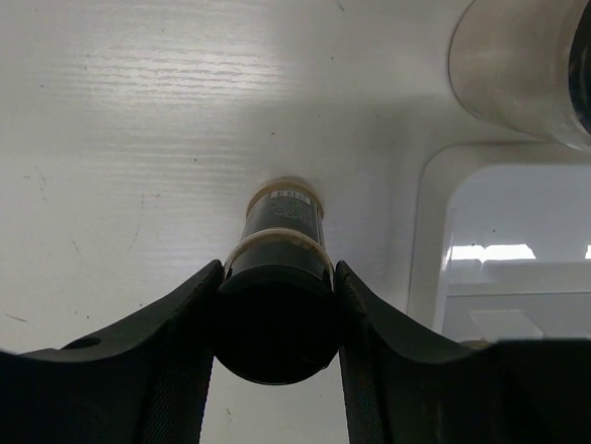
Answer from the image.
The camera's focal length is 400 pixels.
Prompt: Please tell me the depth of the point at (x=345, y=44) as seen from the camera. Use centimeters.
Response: 18.2 centimetres

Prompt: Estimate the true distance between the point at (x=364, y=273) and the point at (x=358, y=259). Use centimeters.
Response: 1.0 centimetres

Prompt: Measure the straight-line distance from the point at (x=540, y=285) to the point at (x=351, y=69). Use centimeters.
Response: 16.2 centimetres

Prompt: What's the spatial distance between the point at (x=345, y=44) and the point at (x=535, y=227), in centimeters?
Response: 13.9 centimetres

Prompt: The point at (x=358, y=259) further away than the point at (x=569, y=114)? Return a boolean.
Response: true

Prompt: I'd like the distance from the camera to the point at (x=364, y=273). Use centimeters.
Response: 22.6 centimetres

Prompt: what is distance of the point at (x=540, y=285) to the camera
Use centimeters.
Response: 22.6 centimetres

